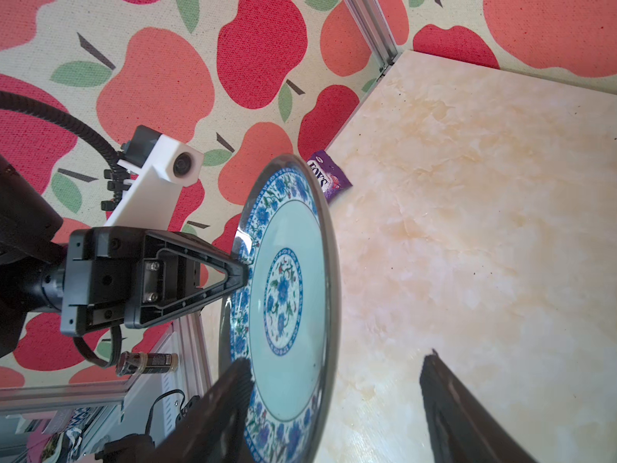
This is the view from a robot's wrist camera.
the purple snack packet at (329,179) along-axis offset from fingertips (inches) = 15.7
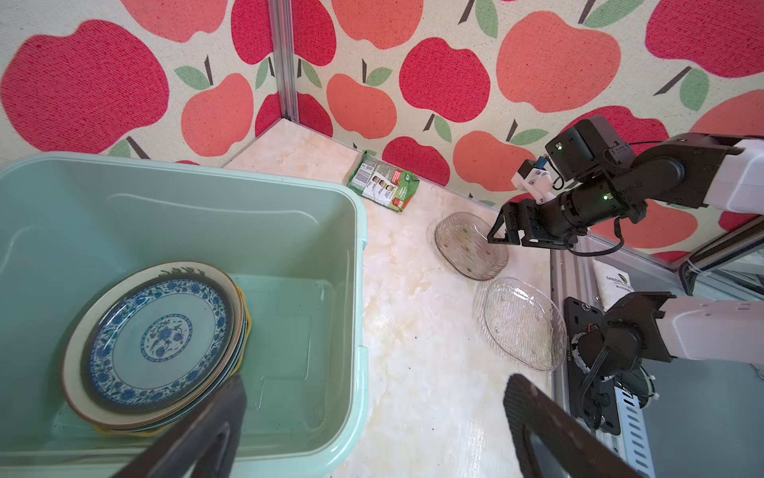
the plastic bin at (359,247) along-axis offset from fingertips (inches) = 7.0
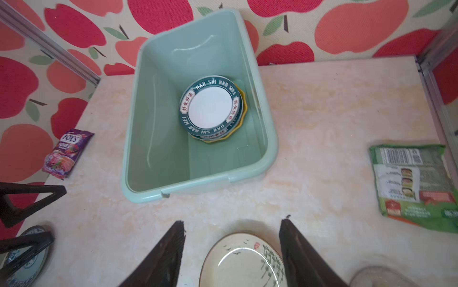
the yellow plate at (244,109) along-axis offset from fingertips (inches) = 14.3
